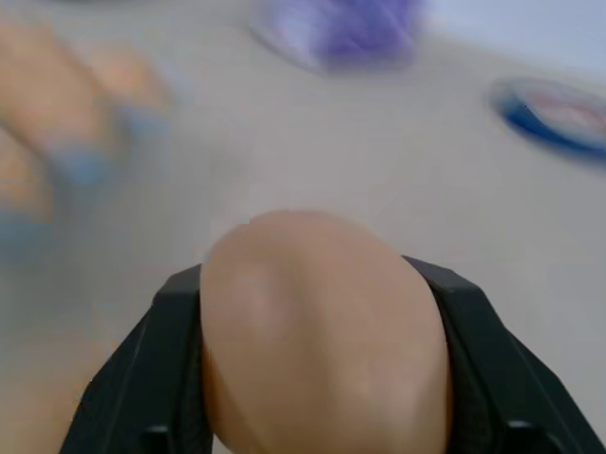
Q: is the surface at (86, 102) behind the surface at (379, 249) depth-wise
A: Yes.
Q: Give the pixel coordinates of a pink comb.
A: Can't see any pink comb.
